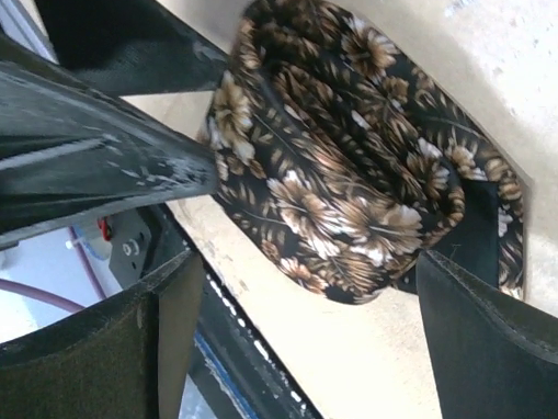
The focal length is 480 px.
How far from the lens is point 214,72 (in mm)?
210

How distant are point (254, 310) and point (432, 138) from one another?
0.178m

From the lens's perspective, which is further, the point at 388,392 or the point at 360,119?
the point at 388,392

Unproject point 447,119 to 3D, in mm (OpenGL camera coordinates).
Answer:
(58, 31, -159)

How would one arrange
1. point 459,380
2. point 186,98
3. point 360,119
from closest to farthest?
point 459,380 < point 360,119 < point 186,98

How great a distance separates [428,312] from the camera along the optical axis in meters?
0.132

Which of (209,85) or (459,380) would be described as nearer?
(459,380)

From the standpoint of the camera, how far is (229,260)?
304 millimetres

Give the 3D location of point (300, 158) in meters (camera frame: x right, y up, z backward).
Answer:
(0.007, 0.016, -0.148)

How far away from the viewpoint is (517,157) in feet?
0.493

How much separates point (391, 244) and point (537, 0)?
8.3 cm

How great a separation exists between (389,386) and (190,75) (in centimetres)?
17.4

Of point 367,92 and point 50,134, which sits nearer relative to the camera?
point 50,134

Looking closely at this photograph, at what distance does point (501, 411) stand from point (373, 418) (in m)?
0.185

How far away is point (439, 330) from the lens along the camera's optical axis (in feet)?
0.391

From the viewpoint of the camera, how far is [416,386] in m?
0.217

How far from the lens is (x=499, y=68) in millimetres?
146

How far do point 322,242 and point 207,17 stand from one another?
0.486 feet

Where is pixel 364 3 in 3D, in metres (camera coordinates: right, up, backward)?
(0.032, 0.077, -0.175)

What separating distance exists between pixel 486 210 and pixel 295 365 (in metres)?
0.170

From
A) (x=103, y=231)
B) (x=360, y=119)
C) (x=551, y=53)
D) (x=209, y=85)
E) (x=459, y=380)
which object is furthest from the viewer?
(x=103, y=231)

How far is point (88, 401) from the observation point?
0.075 m

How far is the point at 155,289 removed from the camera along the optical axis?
4.32 inches
